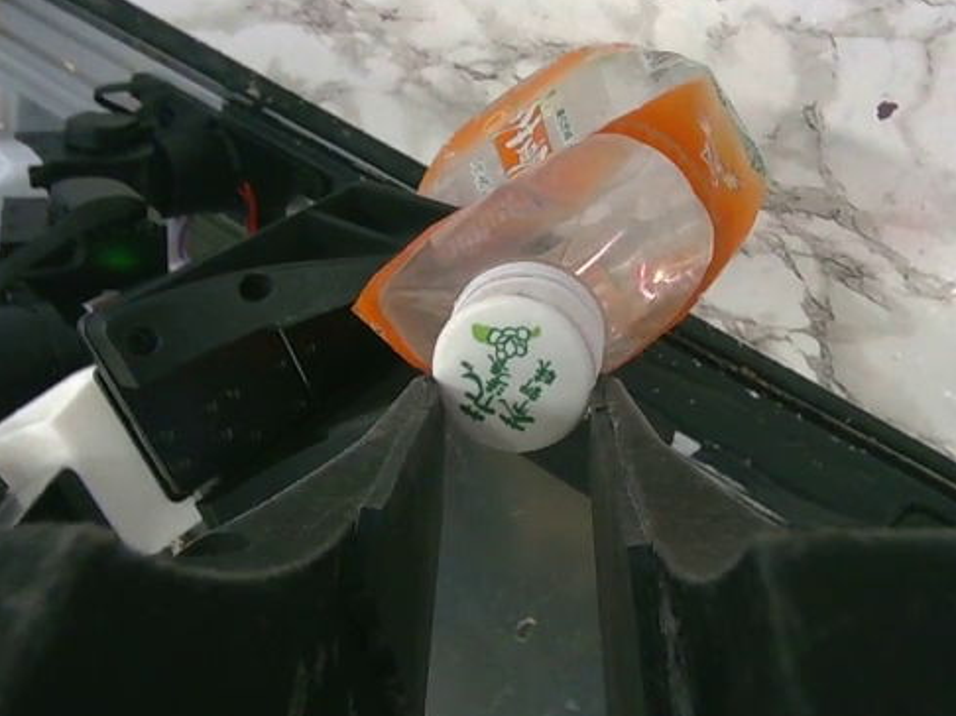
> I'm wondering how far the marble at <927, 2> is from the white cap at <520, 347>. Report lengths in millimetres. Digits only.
304
